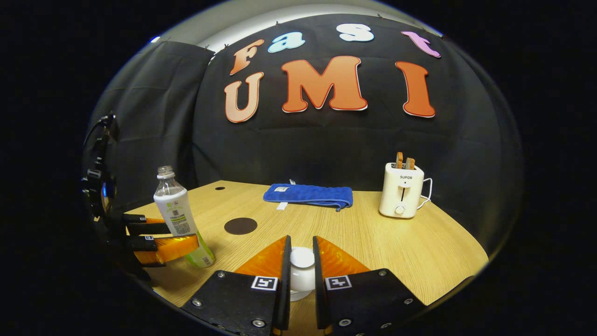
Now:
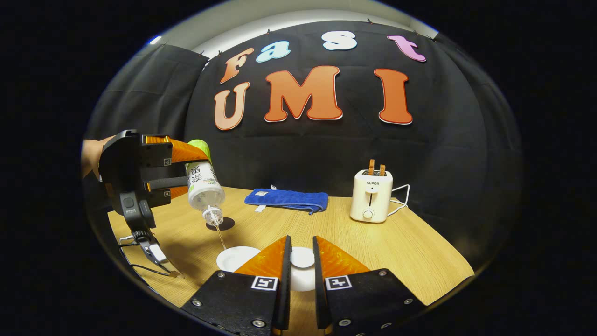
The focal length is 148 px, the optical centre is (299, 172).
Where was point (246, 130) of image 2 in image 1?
[261, 122]
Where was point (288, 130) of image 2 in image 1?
[308, 121]
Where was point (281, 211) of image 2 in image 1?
[305, 208]
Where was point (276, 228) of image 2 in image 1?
[305, 228]
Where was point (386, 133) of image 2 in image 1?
[410, 125]
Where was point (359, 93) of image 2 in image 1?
[382, 84]
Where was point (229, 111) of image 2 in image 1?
[241, 103]
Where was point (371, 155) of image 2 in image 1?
[395, 147]
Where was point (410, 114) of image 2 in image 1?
[432, 107]
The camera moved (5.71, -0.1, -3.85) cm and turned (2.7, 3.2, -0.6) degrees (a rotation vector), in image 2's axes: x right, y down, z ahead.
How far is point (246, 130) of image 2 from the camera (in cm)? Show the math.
In image 1: (261, 122)
Lens distortion: too large to triangulate
Depth by eye: about 68.6 cm
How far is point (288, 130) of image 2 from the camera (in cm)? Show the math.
In image 1: (308, 121)
Lens distortion: too large to triangulate
Depth by eye: about 61.8 cm
